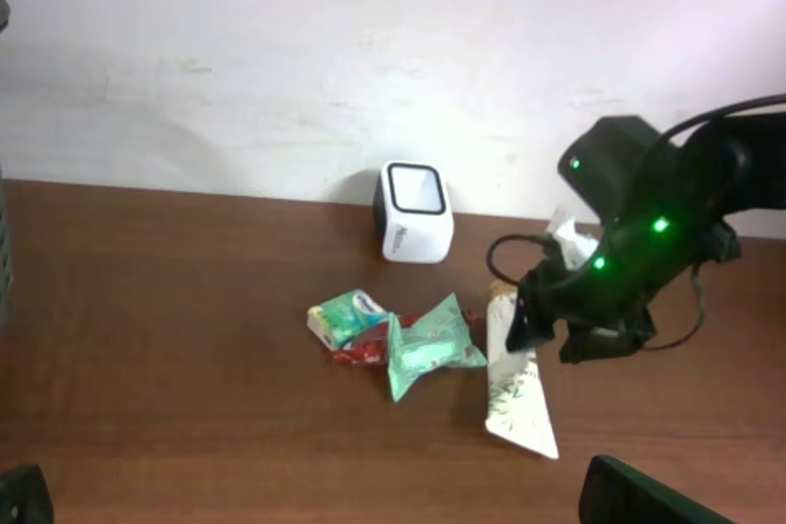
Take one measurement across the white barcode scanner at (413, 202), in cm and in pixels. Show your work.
Actual size ~ 13.3 cm
Opposite edges: (413, 164), (413, 262)
Apparent size = 262 - 164 = 98 px
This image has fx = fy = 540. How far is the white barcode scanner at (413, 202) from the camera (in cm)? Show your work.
Distance from the camera = focal length * actual size / apparent size = 540 * 13.3 / 98 = 73.3 cm
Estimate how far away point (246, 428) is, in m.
0.484
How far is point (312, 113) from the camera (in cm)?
71.0
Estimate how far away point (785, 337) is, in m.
0.723
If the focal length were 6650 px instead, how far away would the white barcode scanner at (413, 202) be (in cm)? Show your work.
Distance from the camera = focal length * actual size / apparent size = 6650 * 13.3 / 98 = 902.5 cm
